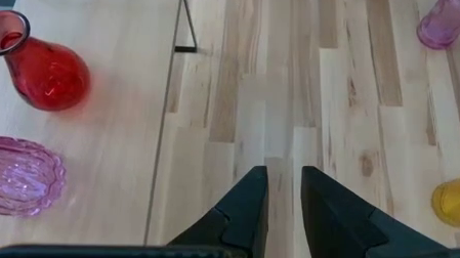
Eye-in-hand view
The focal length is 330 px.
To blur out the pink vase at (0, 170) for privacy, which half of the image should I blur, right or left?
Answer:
Left
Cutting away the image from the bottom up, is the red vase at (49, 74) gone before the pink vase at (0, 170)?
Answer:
No
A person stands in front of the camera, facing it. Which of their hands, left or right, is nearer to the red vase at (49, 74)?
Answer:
Right
